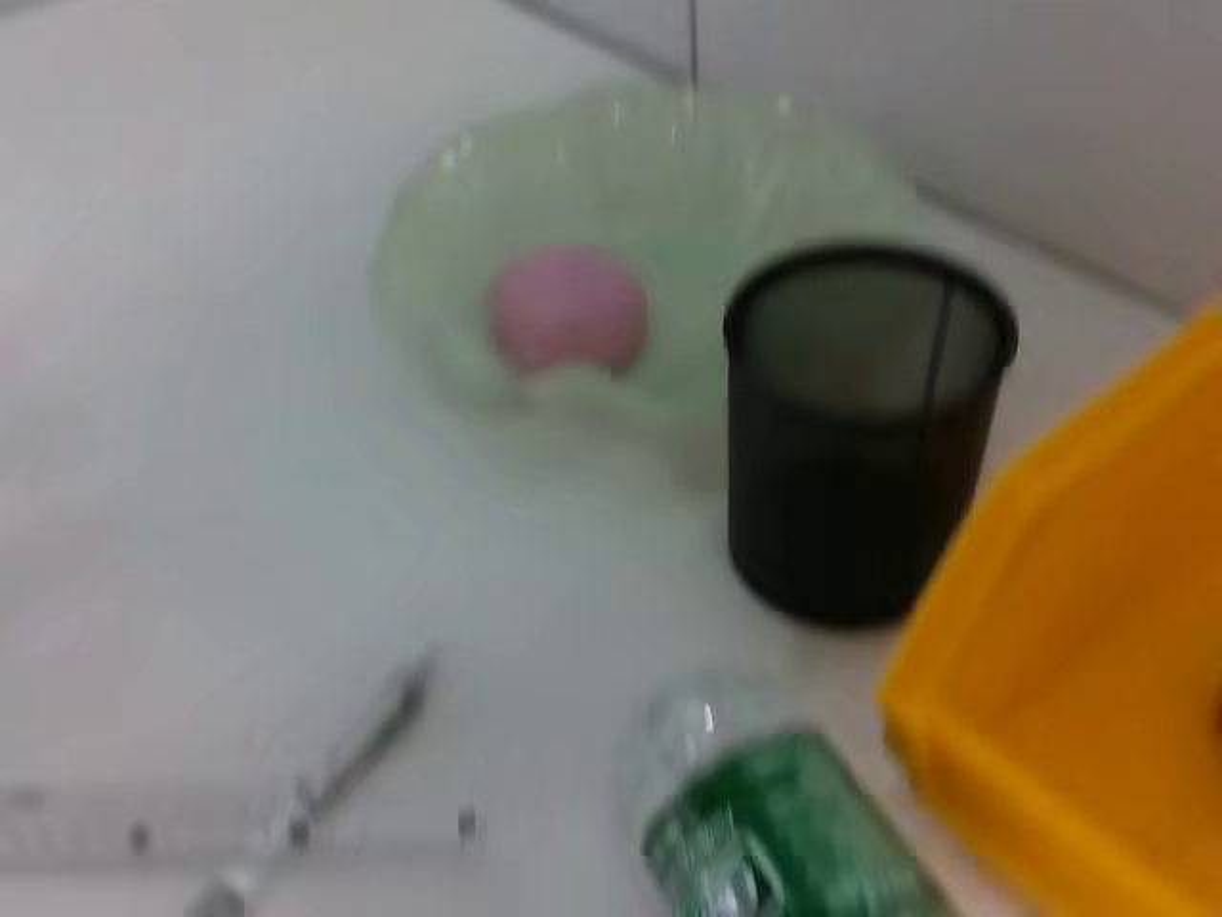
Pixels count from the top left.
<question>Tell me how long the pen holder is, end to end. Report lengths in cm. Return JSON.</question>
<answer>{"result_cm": 12.0}</answer>
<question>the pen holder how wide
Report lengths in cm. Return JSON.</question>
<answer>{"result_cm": 7.5}</answer>
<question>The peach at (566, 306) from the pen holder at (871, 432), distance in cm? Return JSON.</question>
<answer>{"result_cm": 16.7}</answer>
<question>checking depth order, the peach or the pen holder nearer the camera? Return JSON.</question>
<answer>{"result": "pen holder"}</answer>
